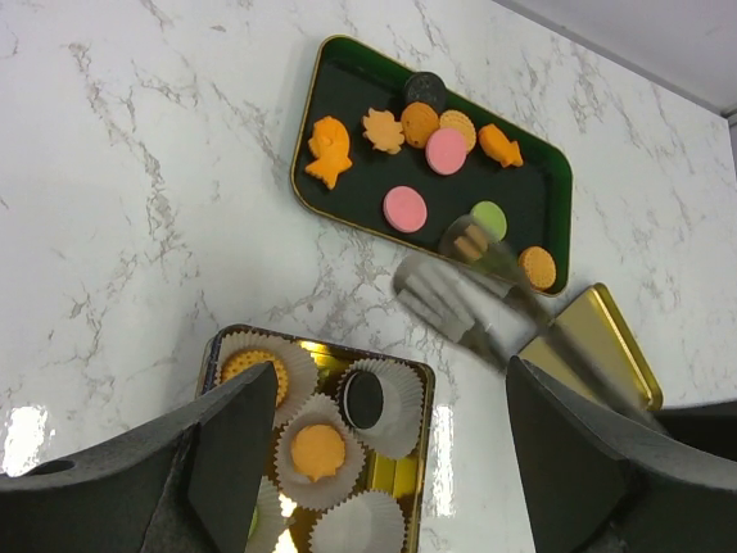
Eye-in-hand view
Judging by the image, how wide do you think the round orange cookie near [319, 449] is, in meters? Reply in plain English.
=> The real-world width of the round orange cookie near [319, 449] is close to 0.039m.
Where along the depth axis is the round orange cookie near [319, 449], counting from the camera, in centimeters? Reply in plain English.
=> The round orange cookie near [319, 449] is at a depth of 37.9cm.
